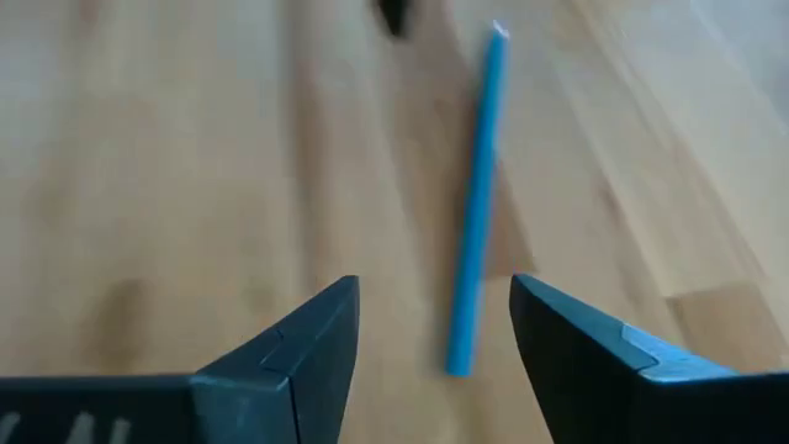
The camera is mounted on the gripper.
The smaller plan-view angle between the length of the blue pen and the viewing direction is 9 deg.
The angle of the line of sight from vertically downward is 25 deg.
